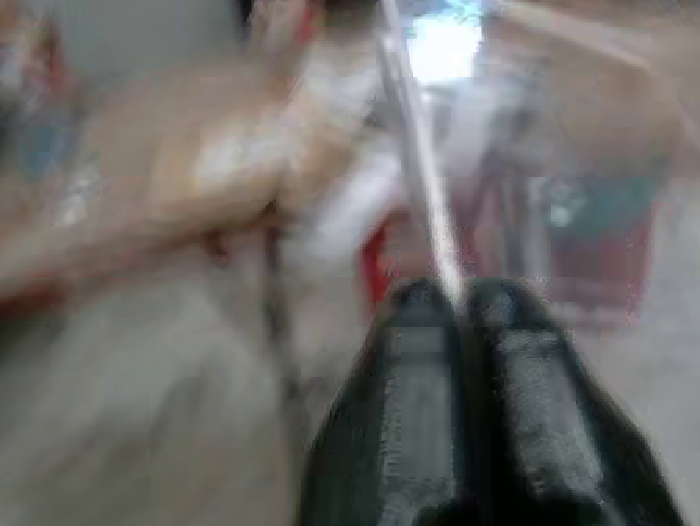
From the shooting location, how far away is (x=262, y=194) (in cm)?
45.2

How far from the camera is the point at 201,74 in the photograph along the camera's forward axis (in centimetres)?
93.3

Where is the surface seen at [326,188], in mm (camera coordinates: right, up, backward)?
(-16, 52, -448)

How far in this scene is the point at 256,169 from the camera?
49.5 centimetres

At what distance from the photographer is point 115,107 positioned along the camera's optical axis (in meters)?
0.90

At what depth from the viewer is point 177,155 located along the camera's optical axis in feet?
1.93

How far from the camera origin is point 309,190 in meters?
0.45

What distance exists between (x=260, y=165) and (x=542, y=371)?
452mm

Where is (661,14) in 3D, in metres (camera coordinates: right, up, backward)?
(0.440, 0.351, -0.857)

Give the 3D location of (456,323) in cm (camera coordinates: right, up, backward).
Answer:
(1.3, -0.7, -7.6)

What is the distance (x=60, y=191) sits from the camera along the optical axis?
60.1cm

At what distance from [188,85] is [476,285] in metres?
0.88

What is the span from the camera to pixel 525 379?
6.5 cm

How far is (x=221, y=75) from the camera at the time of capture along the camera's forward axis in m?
0.90
